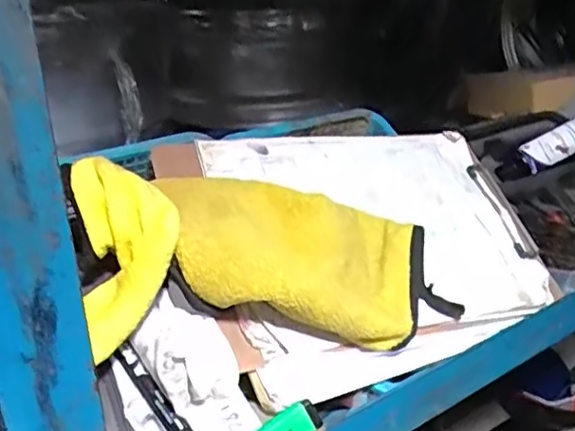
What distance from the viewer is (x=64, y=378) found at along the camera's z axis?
0.915 feet

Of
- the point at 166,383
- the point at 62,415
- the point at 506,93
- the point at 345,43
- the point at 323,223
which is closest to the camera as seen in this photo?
the point at 62,415

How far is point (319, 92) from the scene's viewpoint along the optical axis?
1.38 meters

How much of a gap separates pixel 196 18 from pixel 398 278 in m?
0.88

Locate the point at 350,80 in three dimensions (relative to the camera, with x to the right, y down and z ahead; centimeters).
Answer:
(15.3, -32.8, 147.4)

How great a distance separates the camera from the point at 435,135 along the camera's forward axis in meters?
0.67

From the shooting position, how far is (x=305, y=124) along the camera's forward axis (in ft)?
2.20

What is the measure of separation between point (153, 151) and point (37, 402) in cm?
30.1

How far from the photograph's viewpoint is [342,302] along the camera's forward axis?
0.45m

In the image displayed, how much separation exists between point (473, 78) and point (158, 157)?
0.85 metres

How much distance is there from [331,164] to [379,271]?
13.9 centimetres

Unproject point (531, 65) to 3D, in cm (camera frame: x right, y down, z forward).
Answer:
(53.9, -33.2, 133.8)

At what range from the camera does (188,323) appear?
439 millimetres

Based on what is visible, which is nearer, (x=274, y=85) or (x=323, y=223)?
(x=323, y=223)

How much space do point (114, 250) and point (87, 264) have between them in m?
0.02

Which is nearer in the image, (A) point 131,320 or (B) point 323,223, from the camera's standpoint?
(A) point 131,320

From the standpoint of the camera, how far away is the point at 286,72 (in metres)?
1.32

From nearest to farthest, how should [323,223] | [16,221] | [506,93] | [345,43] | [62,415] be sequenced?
1. [16,221]
2. [62,415]
3. [323,223]
4. [506,93]
5. [345,43]

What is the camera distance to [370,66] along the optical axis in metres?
1.56

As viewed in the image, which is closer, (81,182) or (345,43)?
(81,182)

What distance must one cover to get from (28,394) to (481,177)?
0.52 metres

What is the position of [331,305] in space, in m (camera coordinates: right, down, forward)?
(0.032, 0.064, 0.435)

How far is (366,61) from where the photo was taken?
1558mm
